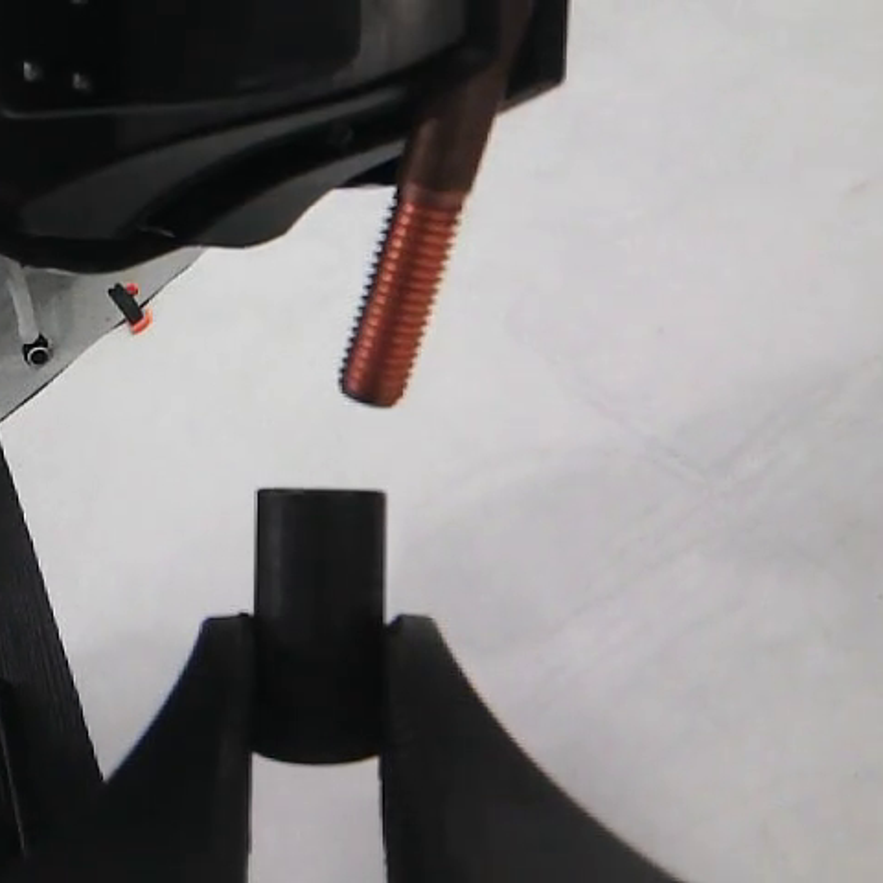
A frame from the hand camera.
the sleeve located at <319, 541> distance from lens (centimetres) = 11
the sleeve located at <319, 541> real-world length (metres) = 0.03
